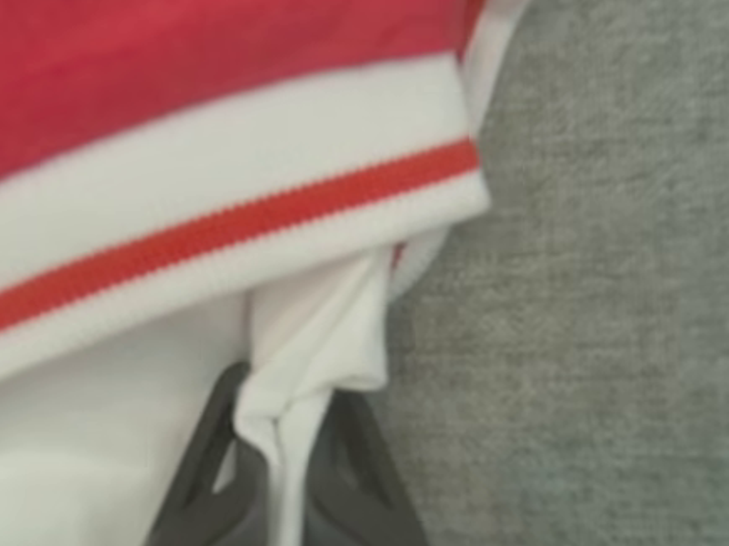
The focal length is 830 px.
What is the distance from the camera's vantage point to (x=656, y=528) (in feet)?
0.292

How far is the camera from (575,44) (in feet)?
0.321

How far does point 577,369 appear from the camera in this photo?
0.092 m

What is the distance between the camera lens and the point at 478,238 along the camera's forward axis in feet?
0.309

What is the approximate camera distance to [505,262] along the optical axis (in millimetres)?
94

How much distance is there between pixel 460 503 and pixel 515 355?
17 mm

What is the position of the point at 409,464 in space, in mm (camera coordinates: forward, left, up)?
(91, -5, -21)

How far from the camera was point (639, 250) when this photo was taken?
0.093m

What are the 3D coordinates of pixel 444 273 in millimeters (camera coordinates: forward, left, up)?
(94, -9, 0)

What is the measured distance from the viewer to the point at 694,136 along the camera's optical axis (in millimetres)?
95

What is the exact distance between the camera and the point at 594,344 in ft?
0.302

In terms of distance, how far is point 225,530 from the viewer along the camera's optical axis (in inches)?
2.81

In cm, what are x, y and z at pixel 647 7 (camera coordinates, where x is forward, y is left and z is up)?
(9.8, -3.1, 2.9)
